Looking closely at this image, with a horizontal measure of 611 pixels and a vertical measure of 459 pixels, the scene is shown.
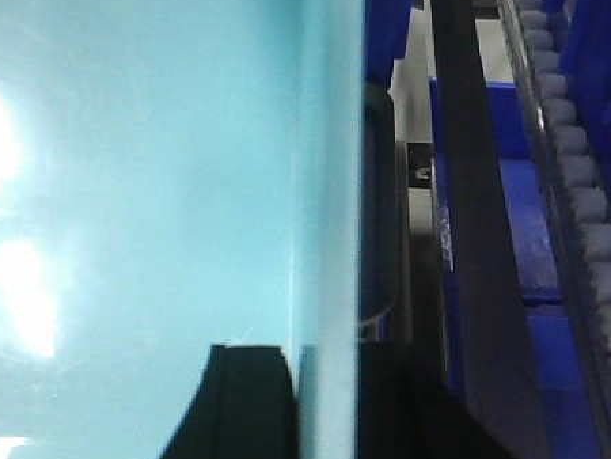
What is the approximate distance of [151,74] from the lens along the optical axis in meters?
0.177

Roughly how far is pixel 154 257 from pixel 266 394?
0.100 m

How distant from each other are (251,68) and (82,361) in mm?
93

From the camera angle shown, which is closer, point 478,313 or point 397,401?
point 397,401

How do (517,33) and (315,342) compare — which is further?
(517,33)

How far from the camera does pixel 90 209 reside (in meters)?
0.183

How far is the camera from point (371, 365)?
97 millimetres

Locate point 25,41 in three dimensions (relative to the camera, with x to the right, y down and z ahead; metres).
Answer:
(-0.072, -0.048, 0.172)

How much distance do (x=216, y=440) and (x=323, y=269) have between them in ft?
0.083

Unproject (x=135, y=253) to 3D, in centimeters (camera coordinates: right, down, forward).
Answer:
(-4.7, 0.6, 18.5)

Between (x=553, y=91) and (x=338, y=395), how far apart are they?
509 millimetres

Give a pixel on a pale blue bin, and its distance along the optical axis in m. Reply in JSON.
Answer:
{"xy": [102, 133], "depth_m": 0.180}

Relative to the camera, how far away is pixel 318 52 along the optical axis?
0.326 feet

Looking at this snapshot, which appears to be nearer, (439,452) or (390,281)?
(439,452)

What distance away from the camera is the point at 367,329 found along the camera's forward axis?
39.8cm

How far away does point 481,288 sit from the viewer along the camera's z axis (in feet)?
1.400

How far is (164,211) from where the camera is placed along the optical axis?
0.607ft

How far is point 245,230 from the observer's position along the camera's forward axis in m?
0.187
